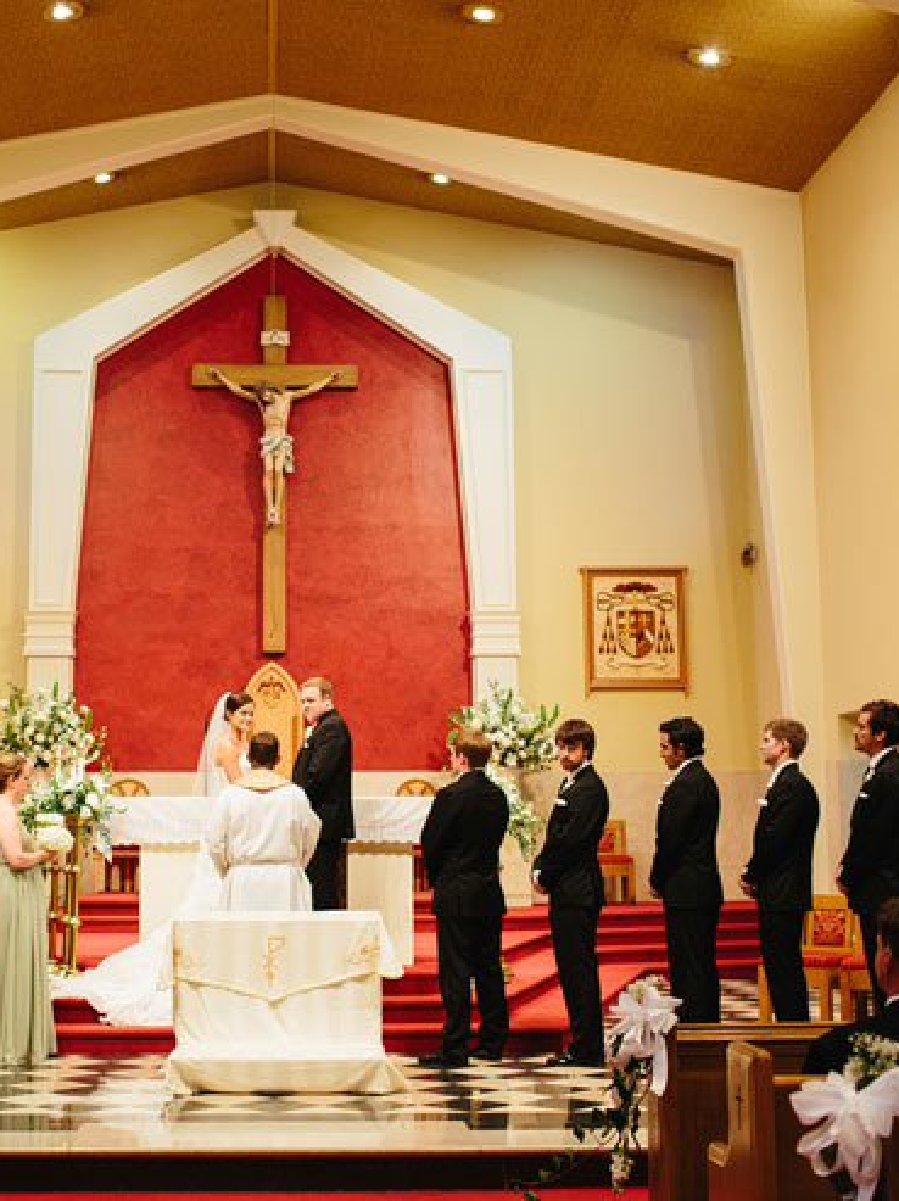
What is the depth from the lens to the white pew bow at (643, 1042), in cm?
415.6
